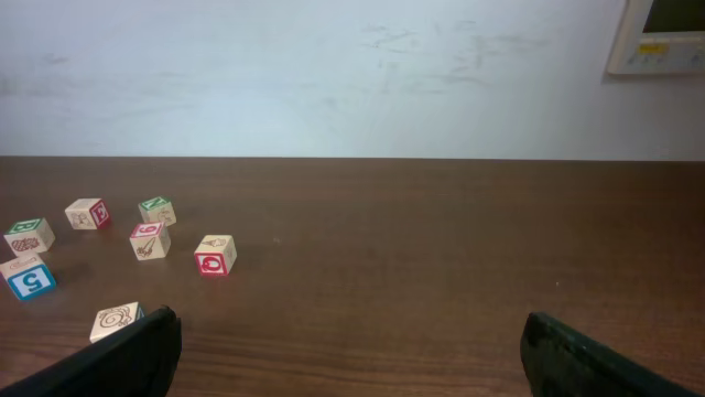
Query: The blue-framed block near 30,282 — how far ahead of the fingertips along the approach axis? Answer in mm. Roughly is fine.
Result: Around 206 mm to go.
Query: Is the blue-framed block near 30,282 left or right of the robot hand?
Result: Going by the photo, left.
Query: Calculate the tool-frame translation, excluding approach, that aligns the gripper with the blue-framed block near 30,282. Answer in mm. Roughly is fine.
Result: Move the gripper 313 mm to the left and 148 mm down.
